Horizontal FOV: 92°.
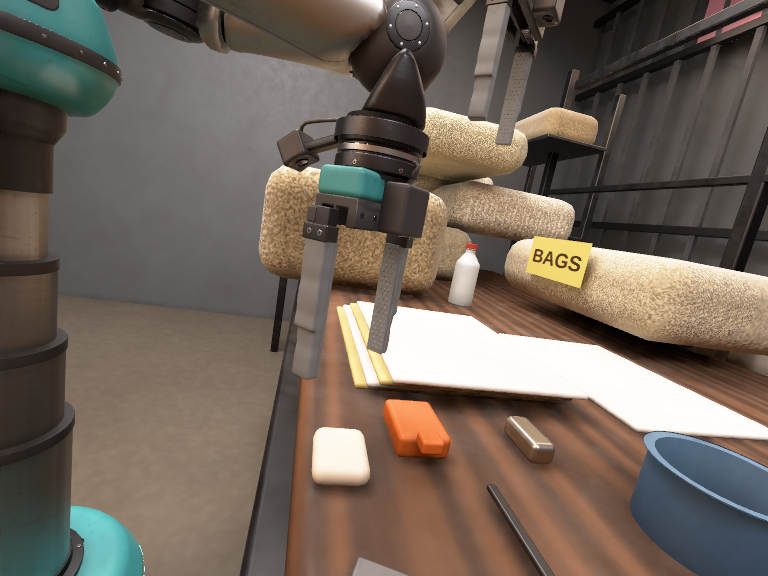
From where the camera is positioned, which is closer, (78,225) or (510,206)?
(510,206)

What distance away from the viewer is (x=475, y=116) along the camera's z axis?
0.359m

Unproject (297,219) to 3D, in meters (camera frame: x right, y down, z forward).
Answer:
(-0.214, -0.170, 0.913)

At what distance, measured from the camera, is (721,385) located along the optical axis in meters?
0.739

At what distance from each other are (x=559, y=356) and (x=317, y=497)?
58.4 cm

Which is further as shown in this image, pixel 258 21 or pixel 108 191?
pixel 108 191

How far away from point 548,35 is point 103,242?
4.051 m

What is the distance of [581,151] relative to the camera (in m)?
2.101

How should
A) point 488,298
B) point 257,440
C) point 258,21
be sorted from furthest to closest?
1. point 257,440
2. point 488,298
3. point 258,21

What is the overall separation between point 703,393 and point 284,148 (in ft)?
2.665

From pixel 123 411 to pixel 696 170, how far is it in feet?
11.197

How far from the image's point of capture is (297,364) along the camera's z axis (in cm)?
26.2

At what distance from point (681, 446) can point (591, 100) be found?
3.823 meters

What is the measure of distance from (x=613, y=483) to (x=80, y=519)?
0.865m

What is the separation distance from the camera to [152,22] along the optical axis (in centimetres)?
51.7

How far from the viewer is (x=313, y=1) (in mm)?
222

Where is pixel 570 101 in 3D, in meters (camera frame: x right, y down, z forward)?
(1.102, -1.102, 2.176)

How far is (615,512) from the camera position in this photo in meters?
0.306

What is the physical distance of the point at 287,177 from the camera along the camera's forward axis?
0.900m

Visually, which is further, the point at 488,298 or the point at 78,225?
the point at 78,225

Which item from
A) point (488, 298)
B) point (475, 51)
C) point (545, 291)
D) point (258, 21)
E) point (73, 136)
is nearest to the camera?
point (258, 21)

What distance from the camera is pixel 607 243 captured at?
289.4 centimetres

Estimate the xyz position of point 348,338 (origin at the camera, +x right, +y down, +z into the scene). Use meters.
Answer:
(-0.057, 0.081, 0.590)
